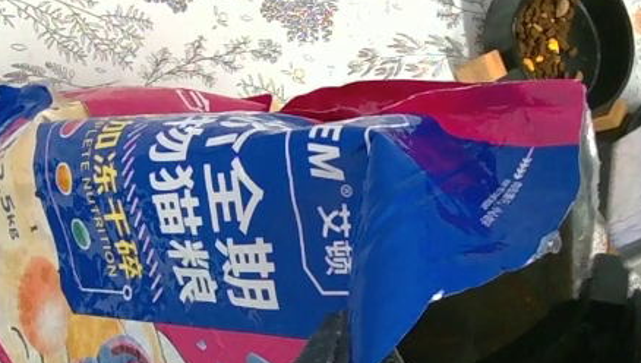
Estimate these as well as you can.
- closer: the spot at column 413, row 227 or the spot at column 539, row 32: the spot at column 413, row 227
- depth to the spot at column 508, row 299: 19.4 cm
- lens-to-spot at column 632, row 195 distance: 12.7 cm
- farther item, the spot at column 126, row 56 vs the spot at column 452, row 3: the spot at column 452, row 3
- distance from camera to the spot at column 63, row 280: 23.7 cm
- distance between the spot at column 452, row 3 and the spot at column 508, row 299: 37.8 cm
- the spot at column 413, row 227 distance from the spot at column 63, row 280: 16.0 cm
